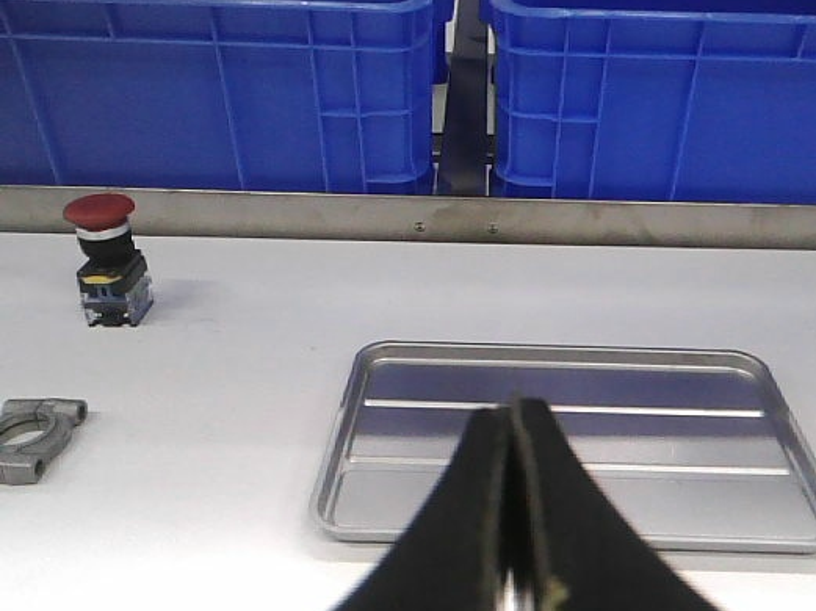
Depth-wise, along the approach, the tray at pixel <686, 434> lies in front of the fingers by 24.5 centimetres.
To line up with the tray at pixel <686, 434>, the gripper must shift right.
